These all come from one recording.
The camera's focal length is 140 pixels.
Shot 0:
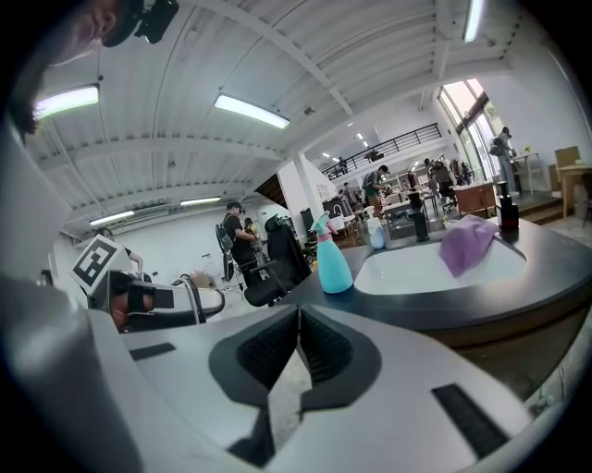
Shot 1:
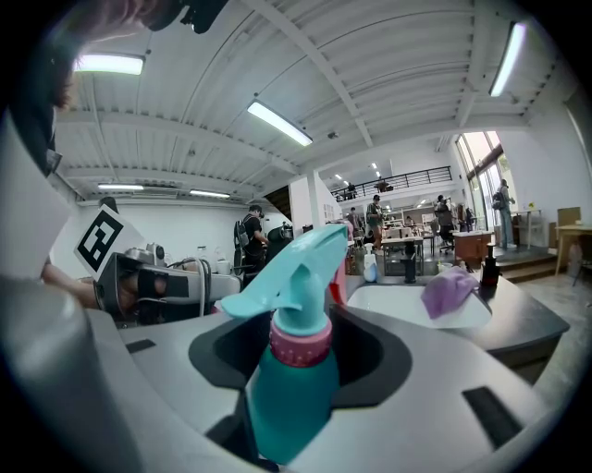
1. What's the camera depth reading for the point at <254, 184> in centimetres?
424
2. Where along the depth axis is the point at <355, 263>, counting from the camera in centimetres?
282
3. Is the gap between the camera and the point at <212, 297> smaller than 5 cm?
No.
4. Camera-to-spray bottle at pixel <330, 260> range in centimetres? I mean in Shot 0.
34
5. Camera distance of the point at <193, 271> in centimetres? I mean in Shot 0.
380
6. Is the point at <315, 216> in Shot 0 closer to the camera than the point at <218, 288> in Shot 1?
No.
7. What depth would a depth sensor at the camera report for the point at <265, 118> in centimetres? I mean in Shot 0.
162
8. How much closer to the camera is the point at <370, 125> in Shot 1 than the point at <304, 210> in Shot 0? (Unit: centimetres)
177
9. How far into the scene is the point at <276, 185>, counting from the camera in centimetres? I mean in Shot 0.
435
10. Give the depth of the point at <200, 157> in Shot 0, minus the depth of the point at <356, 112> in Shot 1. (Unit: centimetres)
70
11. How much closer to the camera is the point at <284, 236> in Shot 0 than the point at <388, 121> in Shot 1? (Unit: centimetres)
42
